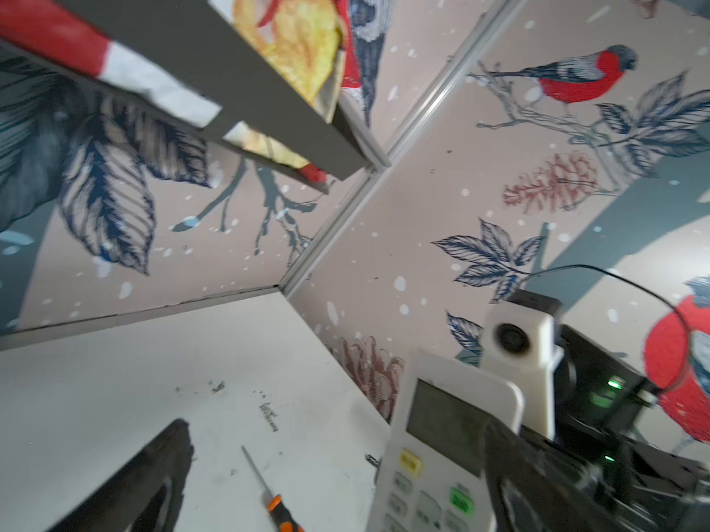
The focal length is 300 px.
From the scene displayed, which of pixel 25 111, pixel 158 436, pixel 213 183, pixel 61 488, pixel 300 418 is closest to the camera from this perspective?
pixel 158 436

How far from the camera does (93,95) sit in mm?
249

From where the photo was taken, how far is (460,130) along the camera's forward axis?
27.75 inches

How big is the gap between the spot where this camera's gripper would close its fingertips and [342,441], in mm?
531

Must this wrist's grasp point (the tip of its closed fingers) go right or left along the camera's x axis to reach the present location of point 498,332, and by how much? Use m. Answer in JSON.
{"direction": "right", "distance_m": 0.100}

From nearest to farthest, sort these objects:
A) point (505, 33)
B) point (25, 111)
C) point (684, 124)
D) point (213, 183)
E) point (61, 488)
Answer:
point (25, 111) < point (61, 488) < point (213, 183) < point (684, 124) < point (505, 33)

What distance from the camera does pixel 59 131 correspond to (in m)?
0.246

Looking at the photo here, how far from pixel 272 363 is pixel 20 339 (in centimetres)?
35.4

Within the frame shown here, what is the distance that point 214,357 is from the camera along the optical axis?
48.1cm

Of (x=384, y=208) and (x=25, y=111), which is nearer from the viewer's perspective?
(x=25, y=111)

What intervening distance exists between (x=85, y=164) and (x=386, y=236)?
0.603 metres

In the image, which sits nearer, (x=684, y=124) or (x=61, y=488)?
(x=61, y=488)

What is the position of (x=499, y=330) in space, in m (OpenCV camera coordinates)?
(0.093, 0.039, 0.202)

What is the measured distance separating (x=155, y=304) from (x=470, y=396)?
1.716ft

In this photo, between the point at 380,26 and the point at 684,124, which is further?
the point at 684,124

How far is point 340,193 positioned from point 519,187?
39.6 centimetres

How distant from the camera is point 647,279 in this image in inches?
23.83

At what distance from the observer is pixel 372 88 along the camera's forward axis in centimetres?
54.9

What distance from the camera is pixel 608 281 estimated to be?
624mm

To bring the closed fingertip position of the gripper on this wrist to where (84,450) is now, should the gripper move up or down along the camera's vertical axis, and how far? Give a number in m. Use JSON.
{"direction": "down", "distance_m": 0.123}

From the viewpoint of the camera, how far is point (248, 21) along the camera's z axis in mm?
170

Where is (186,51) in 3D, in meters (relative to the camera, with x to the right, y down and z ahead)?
(-0.076, -0.090, 0.127)

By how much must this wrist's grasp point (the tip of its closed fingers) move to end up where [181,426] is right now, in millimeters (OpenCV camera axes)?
(-44, -4, -8)

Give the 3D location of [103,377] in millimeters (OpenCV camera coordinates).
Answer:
(-302, 125, 339)

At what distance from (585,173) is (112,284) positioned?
33.62 inches

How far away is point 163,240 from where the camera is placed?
1.382 feet

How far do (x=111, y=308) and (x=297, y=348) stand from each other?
0.356 metres
